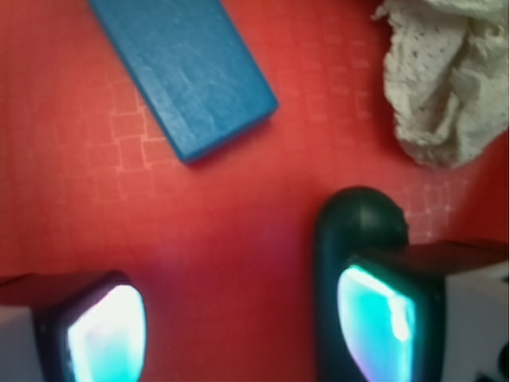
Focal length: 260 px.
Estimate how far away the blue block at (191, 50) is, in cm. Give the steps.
Actual size ~ 2.8 cm
Opposite edges: (136, 84), (233, 26)
Size in pixels = sqrt((233 - 136)**2 + (84 - 26)**2) = 113 px
Depth = focal length * actual size / size in pixels = 260 * 2.8 / 113 = 6.4 cm
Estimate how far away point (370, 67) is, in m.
0.08
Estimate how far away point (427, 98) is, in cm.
7.1
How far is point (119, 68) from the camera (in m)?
0.08
